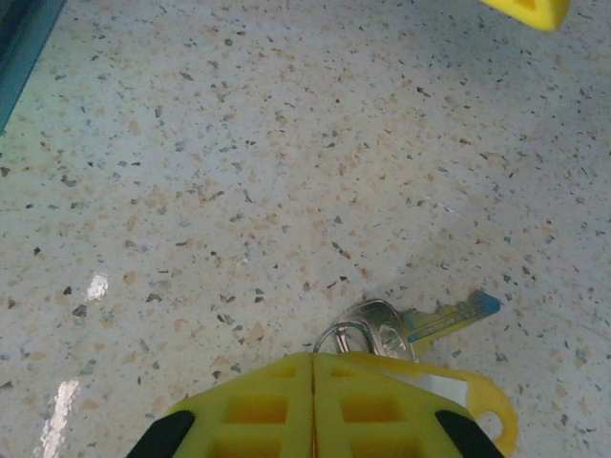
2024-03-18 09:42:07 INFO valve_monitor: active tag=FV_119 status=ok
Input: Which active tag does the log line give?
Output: FV_119
Input: Find the distance between pixel (54, 260) and the silver key seen at (387, 332). Give it in mm.
Output: 92
Input: Checking: how far is pixel (54, 260) from my camera right now, in mm?
Output: 97
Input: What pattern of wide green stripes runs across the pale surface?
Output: The pale surface has no green stripes; it is covered in small brown, tan and grey speckles.
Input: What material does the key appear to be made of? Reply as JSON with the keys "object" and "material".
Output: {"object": "key", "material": "metal"}
Input: Ranking pixel (458, 350) and pixel (369, 18) by distance from the camera, which comes out farther?
Output: pixel (369, 18)
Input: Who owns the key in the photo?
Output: The photo can't tell.
